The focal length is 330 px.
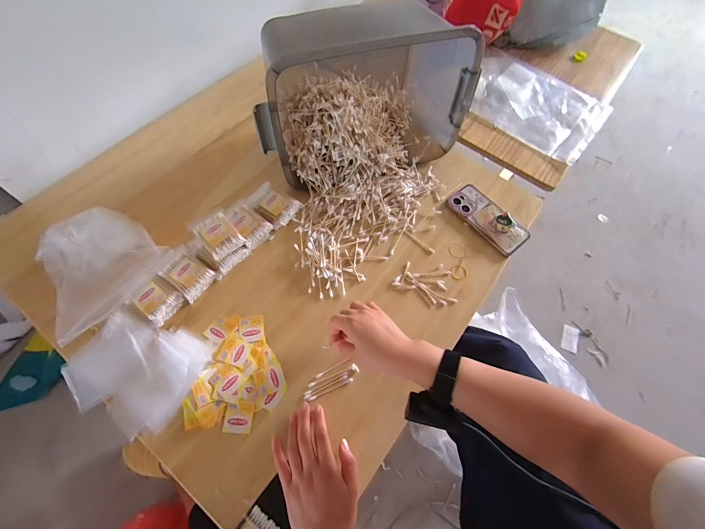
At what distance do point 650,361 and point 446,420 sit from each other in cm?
117.0

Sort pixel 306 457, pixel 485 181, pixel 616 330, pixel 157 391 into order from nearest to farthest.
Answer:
pixel 306 457
pixel 157 391
pixel 485 181
pixel 616 330

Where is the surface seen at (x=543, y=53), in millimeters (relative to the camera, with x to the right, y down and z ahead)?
(582, -642, 1005)

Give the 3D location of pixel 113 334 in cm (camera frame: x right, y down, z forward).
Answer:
(-36.4, 10.6, 50.1)

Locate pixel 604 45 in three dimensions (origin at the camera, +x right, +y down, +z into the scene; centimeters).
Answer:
(78.7, -68.5, 103.3)

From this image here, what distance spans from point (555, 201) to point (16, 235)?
1667mm

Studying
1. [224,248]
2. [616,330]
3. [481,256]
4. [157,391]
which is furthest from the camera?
[616,330]

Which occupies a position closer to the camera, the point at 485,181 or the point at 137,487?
the point at 485,181

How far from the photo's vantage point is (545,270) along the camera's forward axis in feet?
4.068

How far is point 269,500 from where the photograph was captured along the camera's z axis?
439 mm

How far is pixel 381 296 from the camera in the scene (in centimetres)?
58.2

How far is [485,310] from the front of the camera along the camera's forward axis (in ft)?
3.757

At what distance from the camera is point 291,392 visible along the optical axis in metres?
0.501

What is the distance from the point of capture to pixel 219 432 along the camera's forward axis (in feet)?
1.552

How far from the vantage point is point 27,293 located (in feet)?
1.782

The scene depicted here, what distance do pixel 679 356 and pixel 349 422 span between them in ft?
4.398

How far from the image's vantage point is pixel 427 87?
829 mm

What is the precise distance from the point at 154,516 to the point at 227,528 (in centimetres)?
48.3

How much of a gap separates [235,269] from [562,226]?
1.314 meters

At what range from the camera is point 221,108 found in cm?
75.2

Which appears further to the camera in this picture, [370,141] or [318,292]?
[370,141]

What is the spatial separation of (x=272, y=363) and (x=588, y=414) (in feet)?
1.331
